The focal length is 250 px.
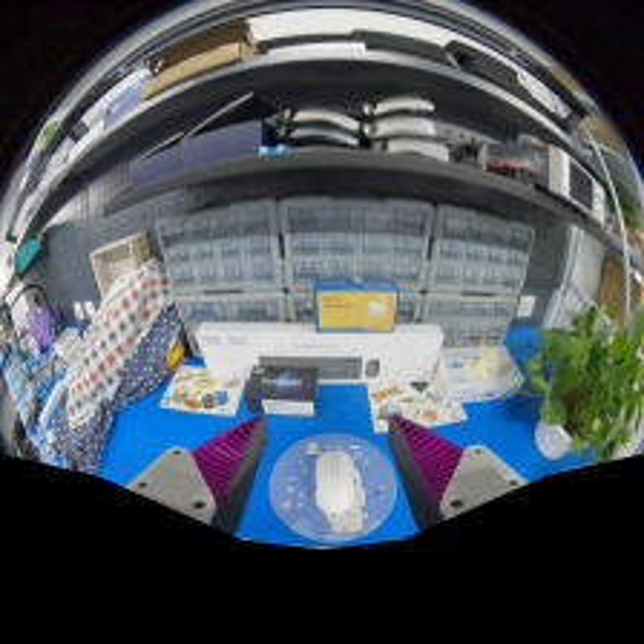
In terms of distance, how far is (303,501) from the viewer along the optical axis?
324 mm

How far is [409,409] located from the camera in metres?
0.480

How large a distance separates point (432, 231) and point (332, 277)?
21.8cm

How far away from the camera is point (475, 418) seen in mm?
437

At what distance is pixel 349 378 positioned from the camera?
0.544 m

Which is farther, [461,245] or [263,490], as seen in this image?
[461,245]

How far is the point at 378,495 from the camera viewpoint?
1.077 ft

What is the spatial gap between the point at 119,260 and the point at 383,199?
2.759 ft

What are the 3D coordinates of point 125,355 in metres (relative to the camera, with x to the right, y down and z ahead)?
(-0.476, 0.082, 0.460)

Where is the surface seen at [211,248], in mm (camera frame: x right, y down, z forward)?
(-229, -149, 468)

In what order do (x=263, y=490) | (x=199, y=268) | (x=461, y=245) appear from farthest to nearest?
(x=199, y=268) → (x=461, y=245) → (x=263, y=490)

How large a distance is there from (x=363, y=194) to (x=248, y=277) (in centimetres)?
32.7

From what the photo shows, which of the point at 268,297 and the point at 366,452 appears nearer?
the point at 366,452

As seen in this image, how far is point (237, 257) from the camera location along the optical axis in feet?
1.562

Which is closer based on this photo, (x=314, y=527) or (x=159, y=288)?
(x=314, y=527)

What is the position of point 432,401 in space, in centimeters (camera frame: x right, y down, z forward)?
(23.9, 17.4, 49.1)

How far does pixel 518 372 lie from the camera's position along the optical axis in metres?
0.448

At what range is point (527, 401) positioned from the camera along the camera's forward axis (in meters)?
0.441

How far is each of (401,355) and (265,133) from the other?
479 millimetres

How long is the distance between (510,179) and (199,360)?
0.788 metres

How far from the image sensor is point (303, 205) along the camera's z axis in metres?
0.411

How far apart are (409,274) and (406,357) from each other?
0.566ft

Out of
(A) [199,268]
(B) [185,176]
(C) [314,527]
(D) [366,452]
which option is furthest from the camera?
(A) [199,268]
